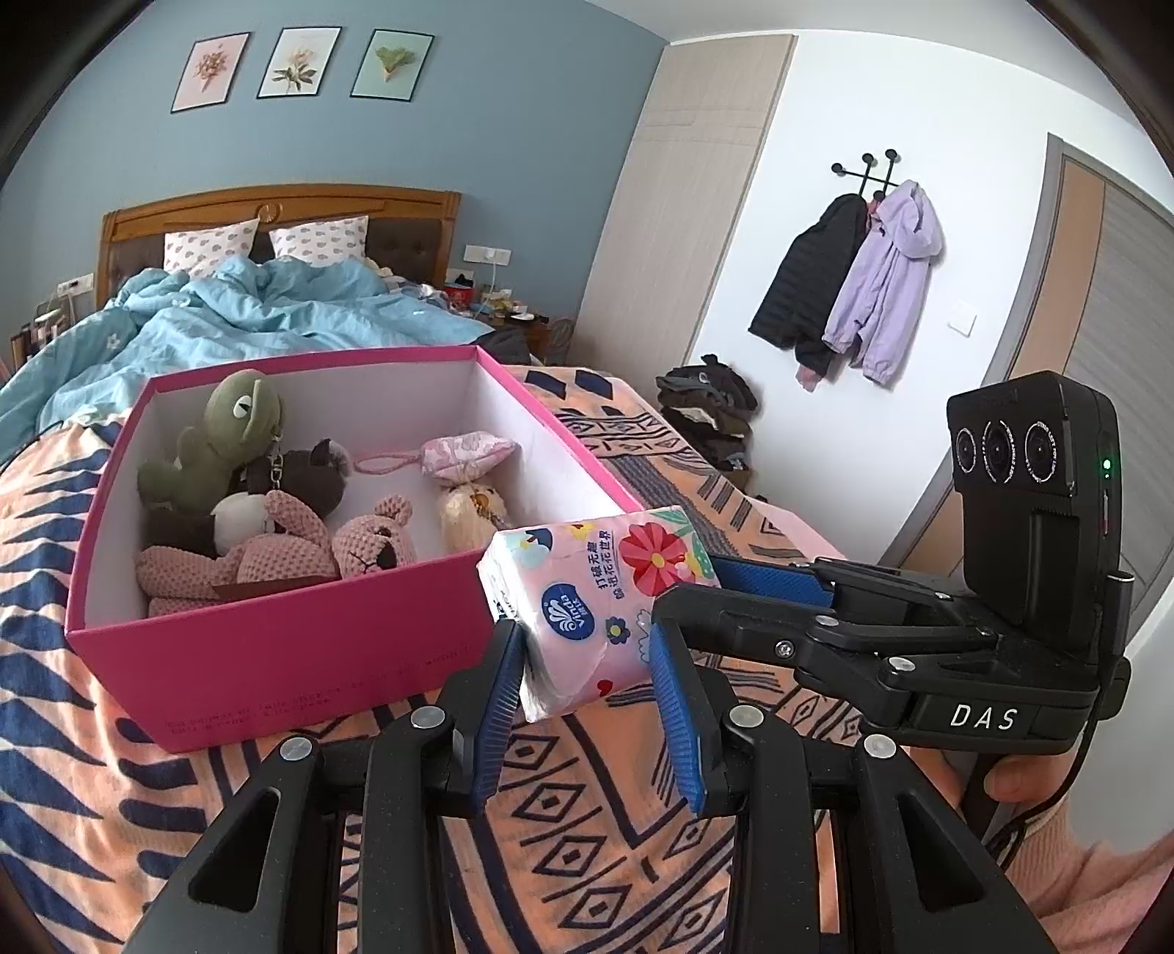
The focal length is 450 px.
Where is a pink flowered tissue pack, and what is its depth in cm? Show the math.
Position in the image: (595, 595)
Edge pixels: (579, 521), (634, 685)
Apparent span = √((634 − 579)² + (685 − 521)²) = 173 px
Actual span ≈ 5.2 cm
Distance = focal length × actual span / apparent span = 450 × 5.2 / 173 = 13.5 cm
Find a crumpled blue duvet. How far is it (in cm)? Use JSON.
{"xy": [256, 316], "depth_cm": 83.4}
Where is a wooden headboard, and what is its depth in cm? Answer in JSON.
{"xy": [293, 213], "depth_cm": 126.9}
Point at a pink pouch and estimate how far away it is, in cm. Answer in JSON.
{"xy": [461, 456], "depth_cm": 32.0}
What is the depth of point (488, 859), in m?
0.169
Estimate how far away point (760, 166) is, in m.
1.362
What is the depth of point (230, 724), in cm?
15.1
